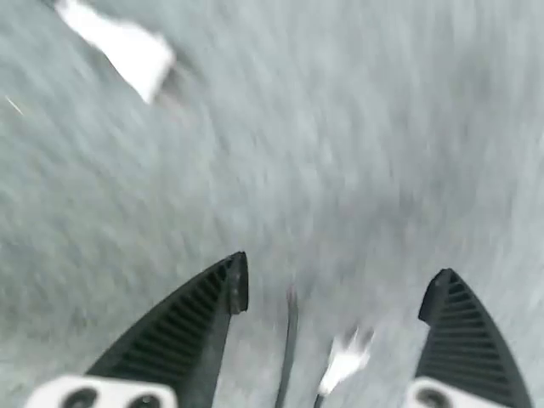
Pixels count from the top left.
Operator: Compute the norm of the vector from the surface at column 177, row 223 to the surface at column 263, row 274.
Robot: I'd say 5.8 centimeters.
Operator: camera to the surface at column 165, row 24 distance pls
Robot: 16.4 centimeters from the camera.
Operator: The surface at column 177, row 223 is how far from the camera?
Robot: Roughly 20.0 centimeters from the viewpoint.
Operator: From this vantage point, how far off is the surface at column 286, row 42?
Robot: Around 17.7 centimeters.
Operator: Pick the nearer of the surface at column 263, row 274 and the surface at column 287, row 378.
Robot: It's the surface at column 263, row 274.
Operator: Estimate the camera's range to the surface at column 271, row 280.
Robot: Around 22.5 centimeters.
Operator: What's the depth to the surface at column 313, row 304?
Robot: It's 23.8 centimeters away.
